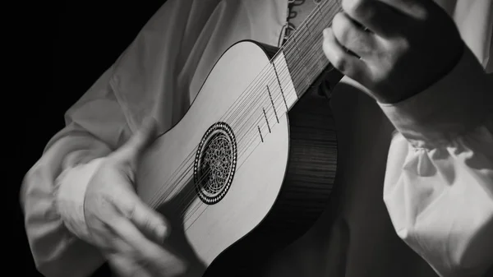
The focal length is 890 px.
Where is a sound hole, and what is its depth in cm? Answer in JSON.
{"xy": [215, 163], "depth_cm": 98.5}
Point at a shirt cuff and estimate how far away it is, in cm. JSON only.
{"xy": [445, 106], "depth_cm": 78.0}
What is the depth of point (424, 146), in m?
0.811
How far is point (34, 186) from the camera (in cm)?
117.1
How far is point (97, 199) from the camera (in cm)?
108.2
